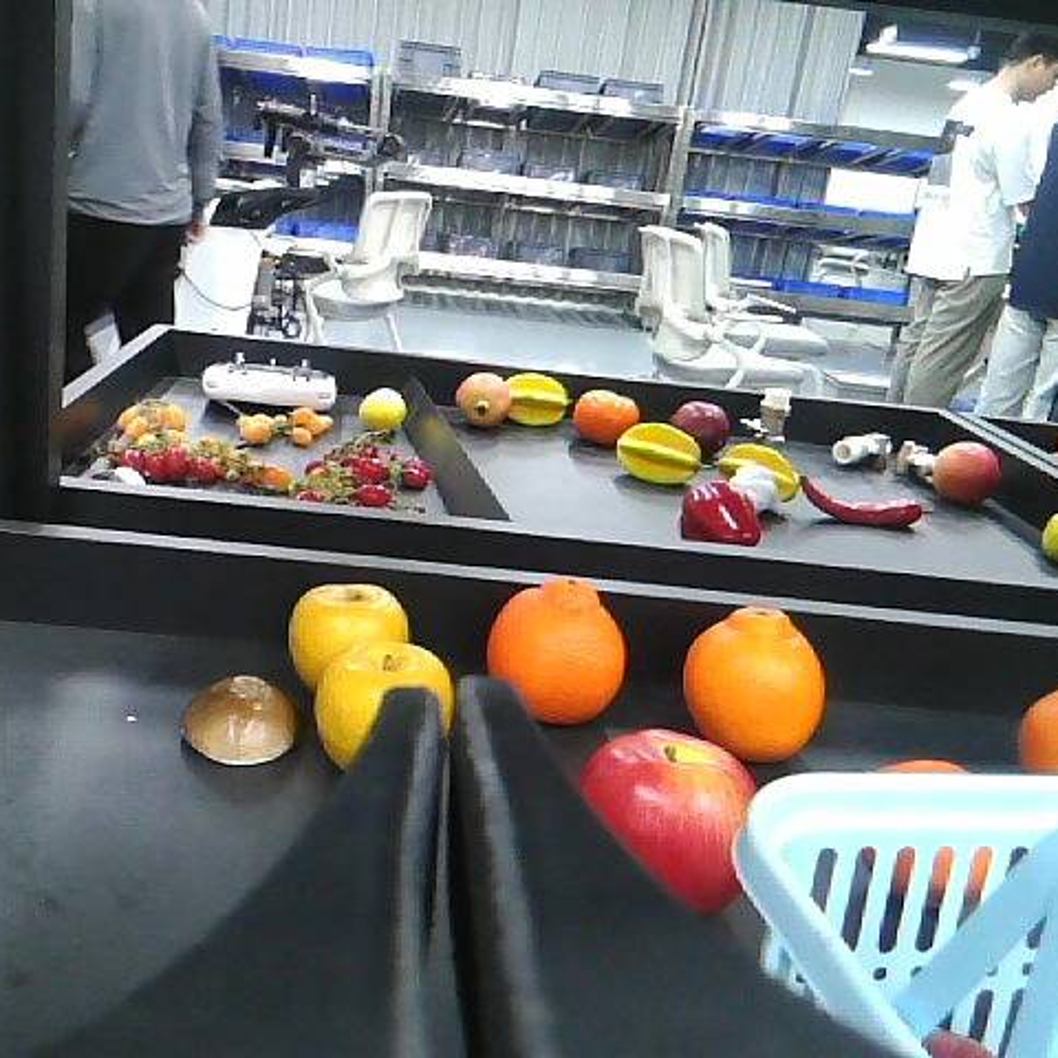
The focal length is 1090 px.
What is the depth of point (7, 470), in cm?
79.9
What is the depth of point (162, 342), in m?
1.404
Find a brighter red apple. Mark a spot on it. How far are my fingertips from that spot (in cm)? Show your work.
Where the fingertips would meet: at (449, 749), depth ≈ 12.0 cm
Brighter red apple: at (966, 463), depth ≈ 130.5 cm
Ahead = object depth - fingertip depth = 130.5 - 12.0 = 118.5 cm
Right of the fingertips ≈ 61.9 cm
Down from the fingertips ≈ -4.6 cm
Straight-line distance = √(ahead² + right² + down²) = √(118.5² + 61.9² + (-4.6)²) = 133.8 cm
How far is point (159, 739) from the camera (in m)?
0.644
